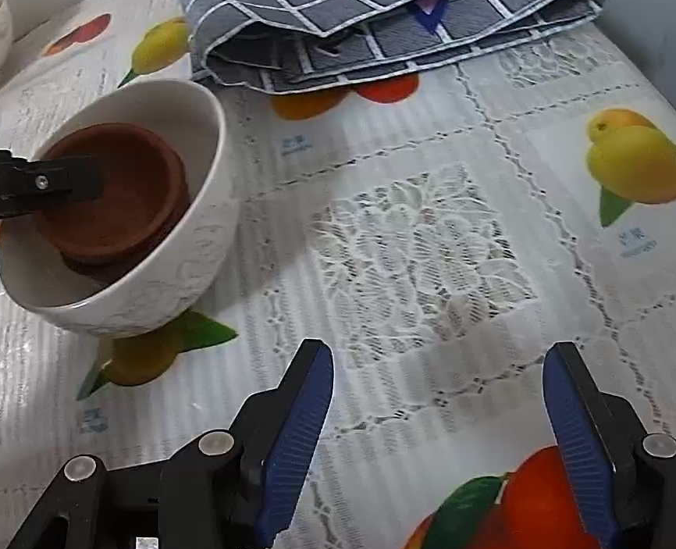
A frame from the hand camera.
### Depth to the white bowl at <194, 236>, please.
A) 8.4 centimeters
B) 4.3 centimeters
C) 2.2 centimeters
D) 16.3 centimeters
D) 16.3 centimeters

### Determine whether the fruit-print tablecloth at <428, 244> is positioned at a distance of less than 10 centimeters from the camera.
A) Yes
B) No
B) No

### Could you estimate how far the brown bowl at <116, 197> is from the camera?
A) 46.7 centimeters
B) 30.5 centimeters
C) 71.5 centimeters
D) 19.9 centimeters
D) 19.9 centimeters

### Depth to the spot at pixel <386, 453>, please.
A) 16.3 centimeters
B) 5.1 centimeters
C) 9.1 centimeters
A) 16.3 centimeters

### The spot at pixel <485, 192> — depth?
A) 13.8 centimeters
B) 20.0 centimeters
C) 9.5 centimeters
B) 20.0 centimeters

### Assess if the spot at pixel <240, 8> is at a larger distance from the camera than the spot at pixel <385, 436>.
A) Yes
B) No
A) Yes

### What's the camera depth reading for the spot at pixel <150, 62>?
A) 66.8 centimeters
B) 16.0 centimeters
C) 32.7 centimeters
C) 32.7 centimeters

